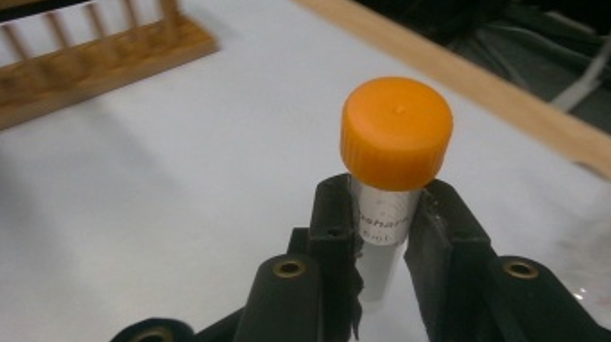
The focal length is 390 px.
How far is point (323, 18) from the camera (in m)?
0.524
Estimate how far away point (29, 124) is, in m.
0.328
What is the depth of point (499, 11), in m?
1.792
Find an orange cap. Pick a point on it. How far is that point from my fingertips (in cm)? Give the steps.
Where the fingertips would meet: pixel (374, 210), depth ≈ 11.2 cm
Orange cap: pixel (398, 115), depth ≈ 6.7 cm
Ahead = object depth − fingertip depth = 6.7 − 11.2 = -4.5 cm
Right of the fingertips ≈ 0.1 cm
Down from the fingertips ≈ -1.9 cm
Total distance = √(ahead² + right² + down²) = √((-4.5)² + 0.1² + (-1.9)²) = 4.9 cm
